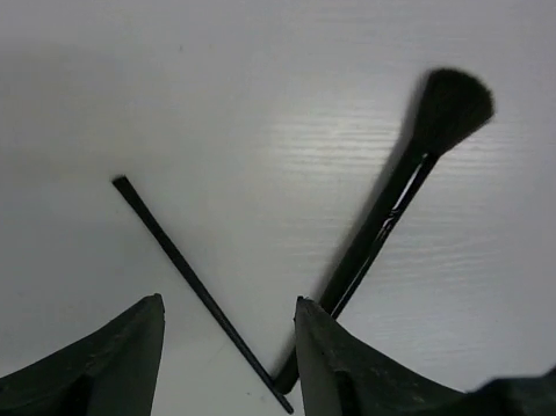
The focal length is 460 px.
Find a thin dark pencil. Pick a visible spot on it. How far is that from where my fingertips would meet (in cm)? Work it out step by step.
Where the fingertips would meet: pixel (228, 305), depth ~ 14.9 cm
Thin dark pencil: pixel (122, 183), depth ~ 21.9 cm
Ahead = object depth - fingertip depth = 21.9 - 14.9 = 7.0 cm
Right of the fingertips ~ -5.4 cm
Down from the fingertips ~ -5.0 cm
Straight-line distance = sqrt(ahead**2 + right**2 + down**2) = sqrt(7.0**2 + (-5.4)**2 + (-5.0)**2) = 10.2 cm
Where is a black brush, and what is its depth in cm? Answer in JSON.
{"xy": [455, 108], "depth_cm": 21.8}
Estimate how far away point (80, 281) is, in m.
0.230
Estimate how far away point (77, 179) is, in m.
0.217
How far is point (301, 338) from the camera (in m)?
0.131
